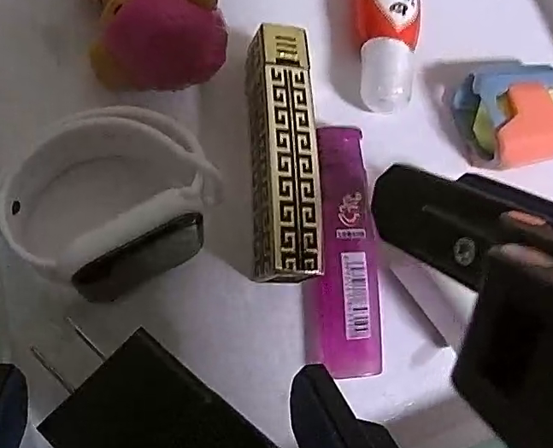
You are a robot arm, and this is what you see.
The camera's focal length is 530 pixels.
### What's the depth of the point at column 479, row 261 in this frame? Use m.
0.09m

### Relative to the point at column 184, row 195, how far back does the point at column 341, row 108 sit? Use m.
0.06m

### Is the point at column 118, row 145 in excess of 0.2m from the lens?
No

